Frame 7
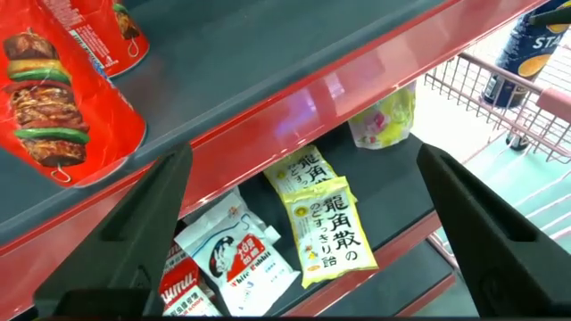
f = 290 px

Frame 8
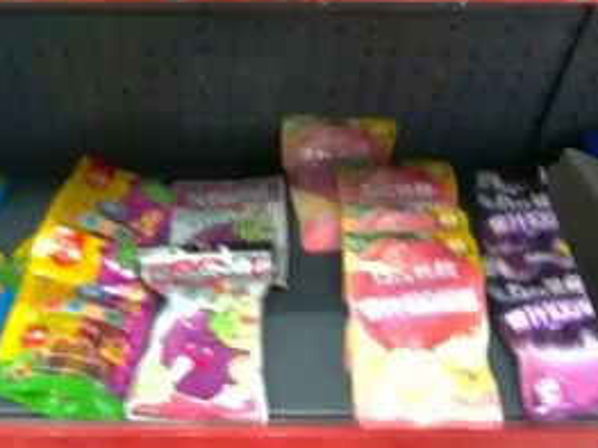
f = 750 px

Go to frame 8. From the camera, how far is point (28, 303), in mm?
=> 588 millimetres
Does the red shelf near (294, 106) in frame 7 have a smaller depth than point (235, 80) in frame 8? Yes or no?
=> yes
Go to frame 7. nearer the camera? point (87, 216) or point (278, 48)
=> point (87, 216)
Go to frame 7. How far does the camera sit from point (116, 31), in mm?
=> 245 millimetres
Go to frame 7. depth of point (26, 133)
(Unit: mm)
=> 142 millimetres
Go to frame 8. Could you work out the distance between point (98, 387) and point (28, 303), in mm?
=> 98 millimetres
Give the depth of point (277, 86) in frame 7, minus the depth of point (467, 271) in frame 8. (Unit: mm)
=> -446 millimetres
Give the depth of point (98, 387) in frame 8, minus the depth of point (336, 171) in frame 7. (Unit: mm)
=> -93 millimetres
